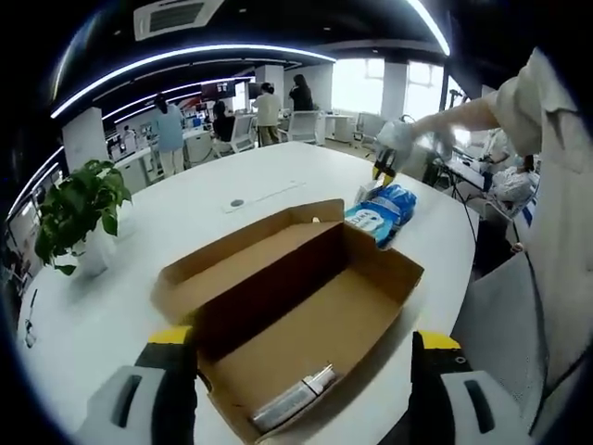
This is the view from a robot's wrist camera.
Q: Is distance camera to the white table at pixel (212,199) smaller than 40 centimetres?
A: no
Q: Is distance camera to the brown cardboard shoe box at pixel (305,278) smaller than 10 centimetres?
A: no
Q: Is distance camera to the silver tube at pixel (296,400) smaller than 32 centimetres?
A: yes
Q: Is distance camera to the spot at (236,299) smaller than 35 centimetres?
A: yes
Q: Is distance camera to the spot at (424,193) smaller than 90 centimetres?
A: yes
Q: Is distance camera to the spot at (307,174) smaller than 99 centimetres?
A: yes
